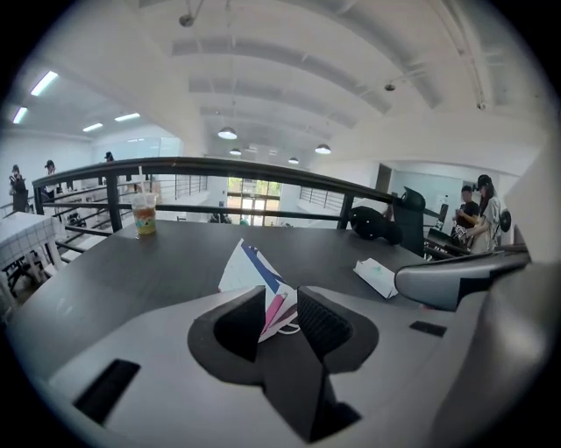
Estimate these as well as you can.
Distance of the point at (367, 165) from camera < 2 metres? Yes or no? no
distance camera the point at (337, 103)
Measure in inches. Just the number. 126.2
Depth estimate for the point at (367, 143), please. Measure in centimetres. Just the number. 376.4
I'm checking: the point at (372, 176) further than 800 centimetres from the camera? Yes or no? no
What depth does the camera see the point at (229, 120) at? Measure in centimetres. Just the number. 444.7
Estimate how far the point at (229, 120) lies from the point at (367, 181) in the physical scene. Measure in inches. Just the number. 230.7
